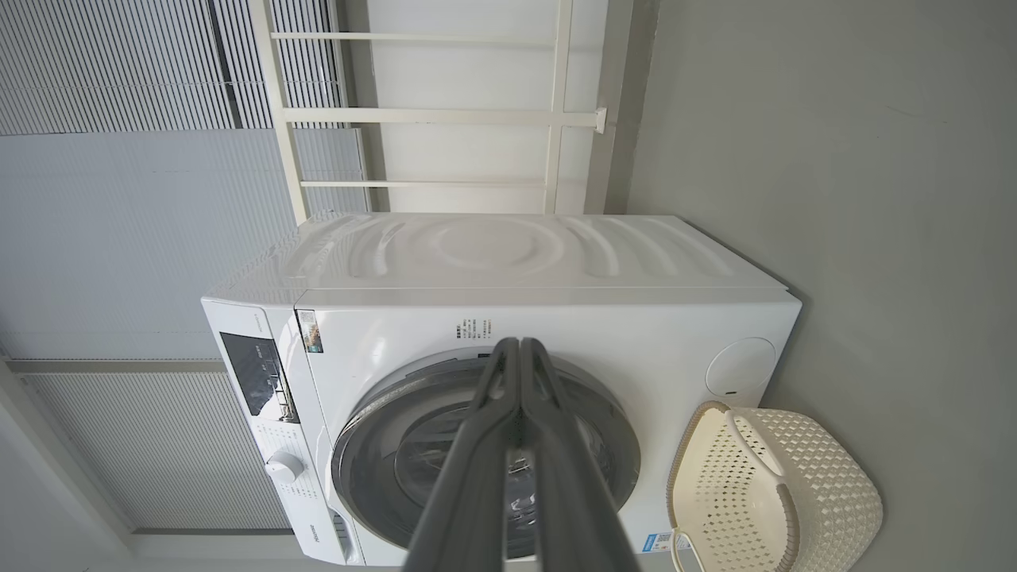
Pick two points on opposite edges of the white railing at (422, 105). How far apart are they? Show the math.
True span: about 77.9 cm
Edges: (270, 112), (564, 100)
Apparent span = sqrt((564 - 270)^2 + (112 - 100)^2) = 294 px
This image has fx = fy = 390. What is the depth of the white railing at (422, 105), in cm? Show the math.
Distance = focal length * true span / apparent span = 390 * 77.9 / 294 = 103.3 cm
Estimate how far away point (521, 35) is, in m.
1.067
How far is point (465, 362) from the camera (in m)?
0.481
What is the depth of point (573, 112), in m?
1.105
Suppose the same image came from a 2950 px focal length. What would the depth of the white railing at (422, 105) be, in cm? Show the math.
Distance = focal length * true span / apparent span = 2950 * 77.9 / 294 = 781.6 cm
